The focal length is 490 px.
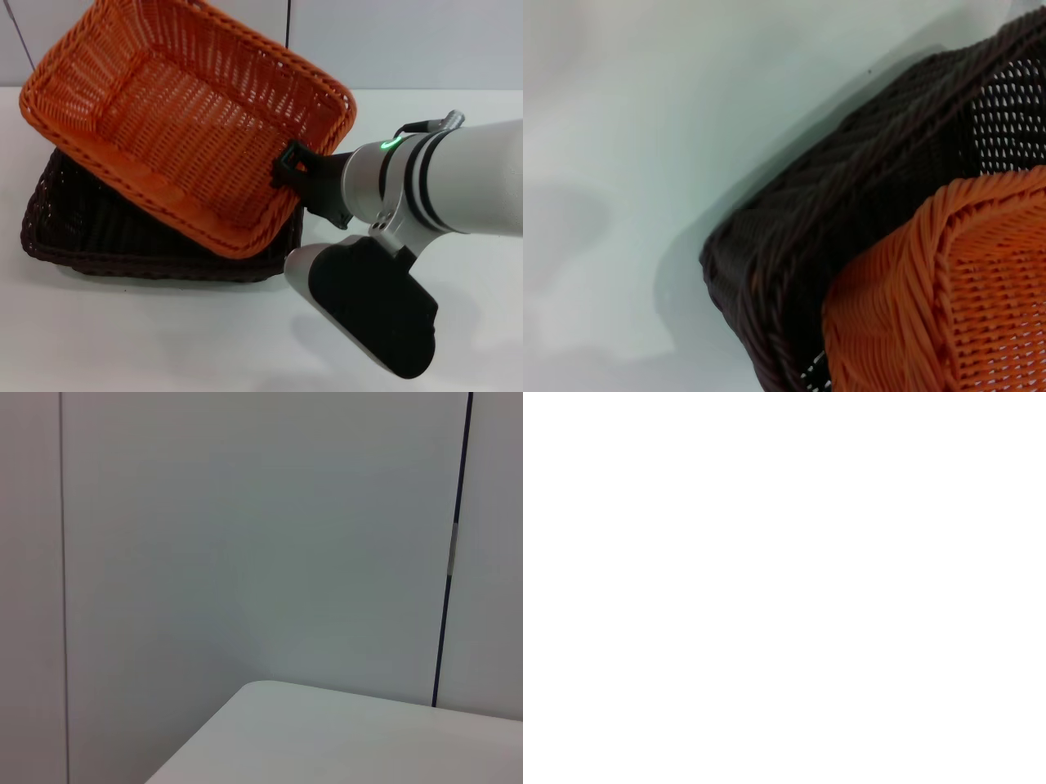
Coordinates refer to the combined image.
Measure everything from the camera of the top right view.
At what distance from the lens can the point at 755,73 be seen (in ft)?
0.826

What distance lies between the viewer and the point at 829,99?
0.918ft

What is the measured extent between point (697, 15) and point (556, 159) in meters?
0.090

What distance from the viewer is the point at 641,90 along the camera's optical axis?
0.225 meters

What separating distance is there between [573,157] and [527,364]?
9.9cm

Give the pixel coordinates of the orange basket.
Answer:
[948,294]

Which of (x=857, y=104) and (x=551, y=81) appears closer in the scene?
(x=551, y=81)

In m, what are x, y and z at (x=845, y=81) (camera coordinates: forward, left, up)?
(0.282, -0.031, 0.066)

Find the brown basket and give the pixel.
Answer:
[849, 187]

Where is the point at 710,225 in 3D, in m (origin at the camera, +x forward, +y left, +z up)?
(0.261, 0.042, -0.015)

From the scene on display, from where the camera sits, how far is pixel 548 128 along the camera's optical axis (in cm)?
21.0

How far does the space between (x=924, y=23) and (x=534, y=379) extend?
0.285 metres

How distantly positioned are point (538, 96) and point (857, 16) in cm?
16.7

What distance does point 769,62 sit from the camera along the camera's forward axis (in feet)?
0.835

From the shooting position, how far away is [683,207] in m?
0.251

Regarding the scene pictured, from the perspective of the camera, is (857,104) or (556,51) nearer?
(556,51)

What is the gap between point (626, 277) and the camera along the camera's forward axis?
245 millimetres

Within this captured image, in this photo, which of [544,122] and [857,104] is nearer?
[544,122]

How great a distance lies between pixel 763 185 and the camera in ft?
0.889
